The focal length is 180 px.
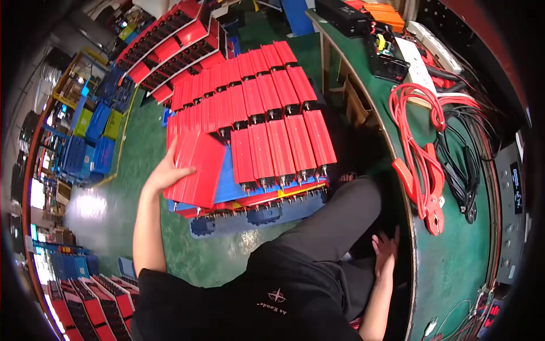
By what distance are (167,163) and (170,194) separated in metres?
0.089

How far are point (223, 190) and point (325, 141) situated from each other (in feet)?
1.563

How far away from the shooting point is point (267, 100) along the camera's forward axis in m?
0.635

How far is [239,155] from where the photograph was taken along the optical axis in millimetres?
608

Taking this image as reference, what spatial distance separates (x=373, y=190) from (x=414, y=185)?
0.677 feet

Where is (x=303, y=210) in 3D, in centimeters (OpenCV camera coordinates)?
(19.1, 20.6, 94.6)

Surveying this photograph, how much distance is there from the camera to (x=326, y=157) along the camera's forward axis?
0.532 metres

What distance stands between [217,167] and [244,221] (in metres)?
0.700

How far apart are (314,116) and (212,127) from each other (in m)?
0.402

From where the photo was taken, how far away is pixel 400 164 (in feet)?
0.994

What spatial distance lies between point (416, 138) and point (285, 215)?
2.617 ft

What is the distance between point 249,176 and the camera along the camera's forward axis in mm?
590

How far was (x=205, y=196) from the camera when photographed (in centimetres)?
48.6

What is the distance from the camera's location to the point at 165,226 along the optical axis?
135.1 centimetres

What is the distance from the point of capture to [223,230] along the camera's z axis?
1.130 m

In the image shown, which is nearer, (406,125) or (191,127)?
(406,125)

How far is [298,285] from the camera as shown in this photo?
0.328m

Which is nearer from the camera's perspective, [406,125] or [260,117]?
[406,125]

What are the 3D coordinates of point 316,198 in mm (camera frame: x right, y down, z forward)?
(262, 142, 950)

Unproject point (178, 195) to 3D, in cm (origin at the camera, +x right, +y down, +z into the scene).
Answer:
(-23.9, 5.9, 41.6)
